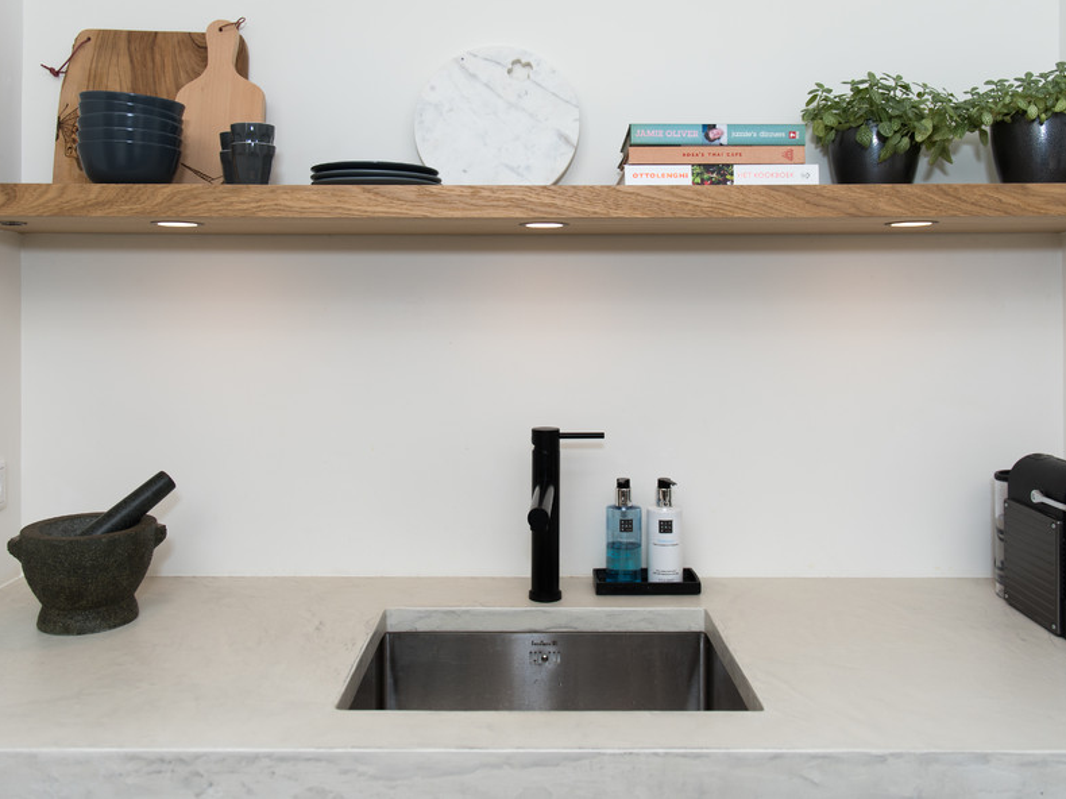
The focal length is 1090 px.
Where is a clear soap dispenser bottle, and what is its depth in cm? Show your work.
Pixel: (622, 537)
Edges: (622, 478), (624, 582)
Apparent size = sqrt((624 - 622)^2 + (582 - 478)^2) = 104 px
Real size ≈ 15.4 cm
Distance = focal length * real size / apparent size = 1090 * 15.4 / 104 = 161.4 cm
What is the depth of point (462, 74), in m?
1.640
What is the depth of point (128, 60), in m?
1.625
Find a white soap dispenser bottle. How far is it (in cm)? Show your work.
Pixel: (664, 537)
Edges: (664, 478), (665, 582)
Apparent size = sqrt((665 - 664)^2 + (582 - 478)^2) = 104 px
Real size ≈ 15.3 cm
Distance = focal length * real size / apparent size = 1090 * 15.3 / 104 = 160.4 cm
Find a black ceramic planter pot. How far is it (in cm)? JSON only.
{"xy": [1043, 149], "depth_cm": 149.1}
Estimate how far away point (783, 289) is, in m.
1.679
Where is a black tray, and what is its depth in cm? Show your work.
Pixel: (645, 585)
Edges: (594, 583), (699, 585)
Apparent size = sqrt((699 - 594)^2 + (585 - 583)^2) = 105 px
Real size ≈ 15.5 cm
Distance = focal length * real size / apparent size = 1090 * 15.5 / 105 = 160.9 cm
